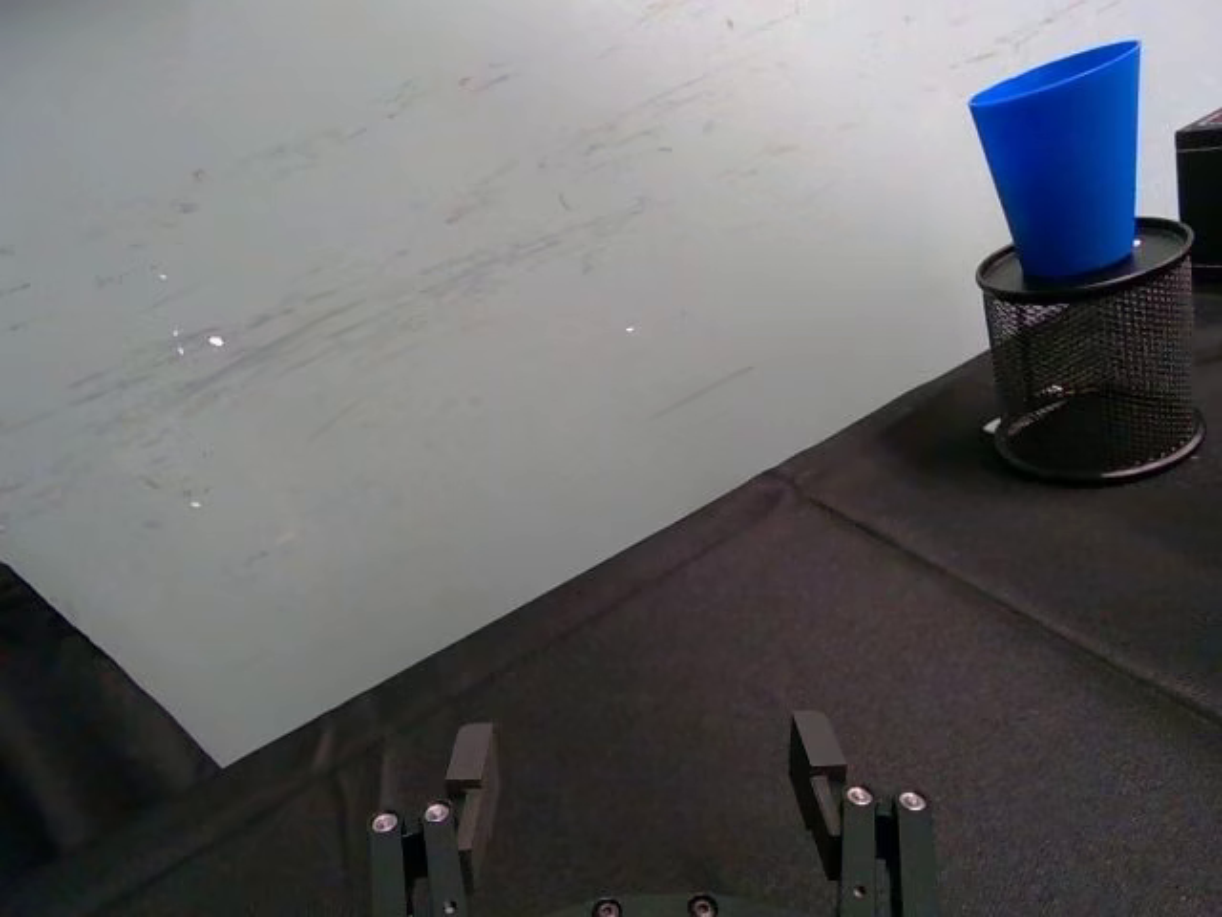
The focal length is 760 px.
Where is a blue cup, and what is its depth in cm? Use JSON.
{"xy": [1054, 125], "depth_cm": 29.7}
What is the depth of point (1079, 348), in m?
0.331
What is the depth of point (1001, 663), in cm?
28.1
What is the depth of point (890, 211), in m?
0.743
